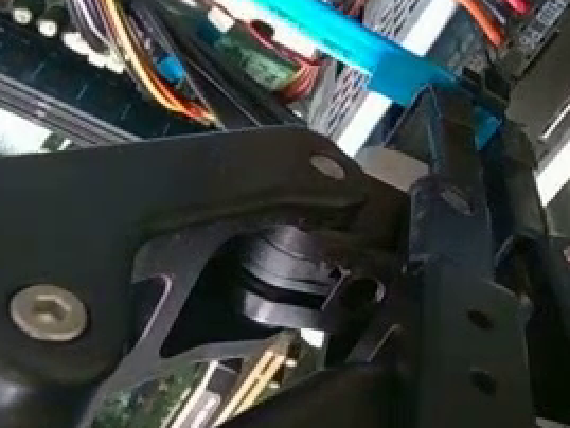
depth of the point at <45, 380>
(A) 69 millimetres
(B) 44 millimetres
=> (A)
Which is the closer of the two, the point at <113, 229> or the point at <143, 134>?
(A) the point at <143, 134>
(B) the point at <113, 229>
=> (B)
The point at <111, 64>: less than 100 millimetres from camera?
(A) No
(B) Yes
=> (A)
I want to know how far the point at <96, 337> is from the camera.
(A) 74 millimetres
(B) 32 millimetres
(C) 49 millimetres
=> (A)
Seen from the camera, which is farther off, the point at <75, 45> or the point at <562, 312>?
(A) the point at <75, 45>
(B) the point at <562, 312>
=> (A)
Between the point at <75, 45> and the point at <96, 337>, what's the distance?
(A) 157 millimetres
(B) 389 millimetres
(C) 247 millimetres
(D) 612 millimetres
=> (C)
